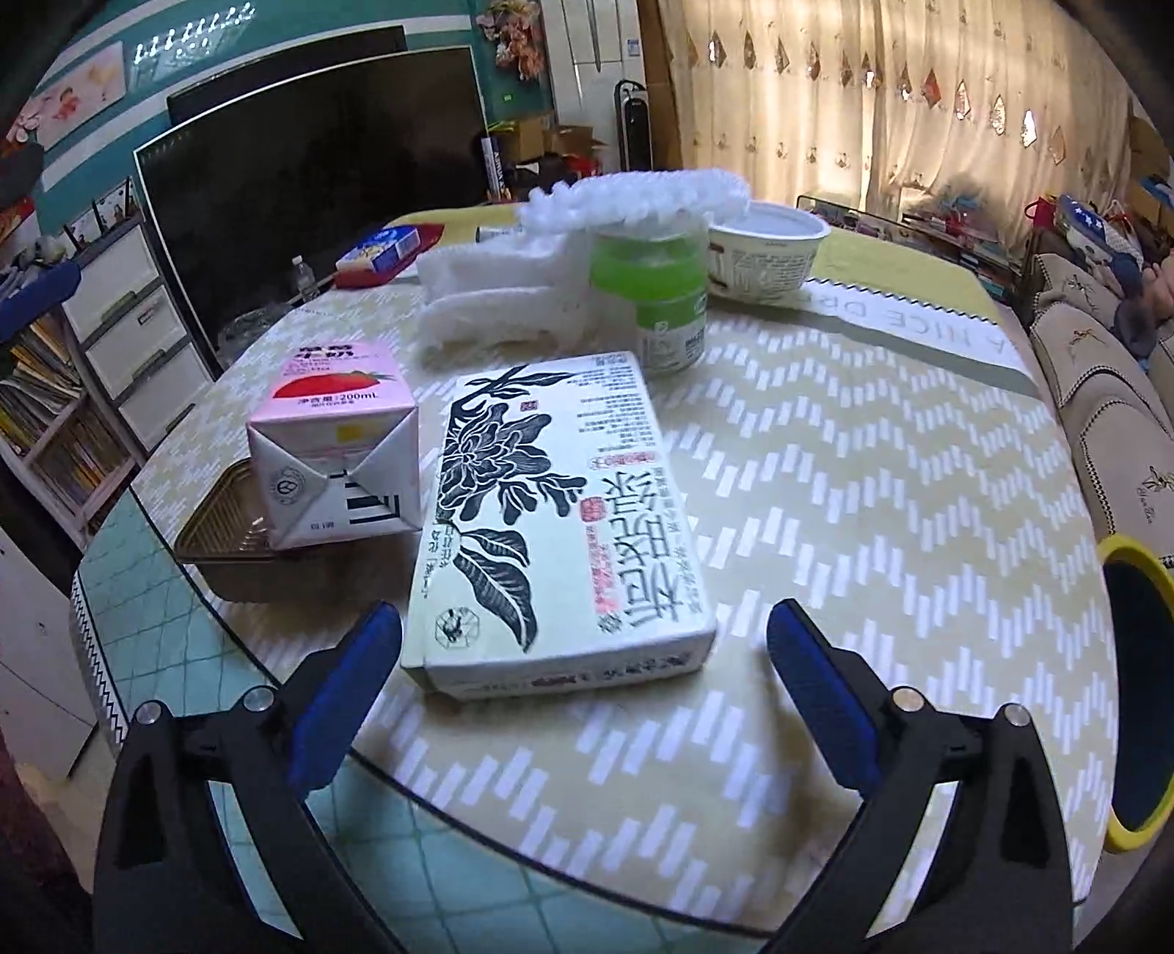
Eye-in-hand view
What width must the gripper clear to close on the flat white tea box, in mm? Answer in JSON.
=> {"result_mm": 76}
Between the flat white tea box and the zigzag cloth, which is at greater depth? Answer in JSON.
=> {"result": "zigzag cloth"}
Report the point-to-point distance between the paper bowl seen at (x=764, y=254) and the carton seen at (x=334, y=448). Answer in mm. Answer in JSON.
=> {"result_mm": 232}
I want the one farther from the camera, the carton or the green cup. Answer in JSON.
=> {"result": "green cup"}
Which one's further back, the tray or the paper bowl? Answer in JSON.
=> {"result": "paper bowl"}
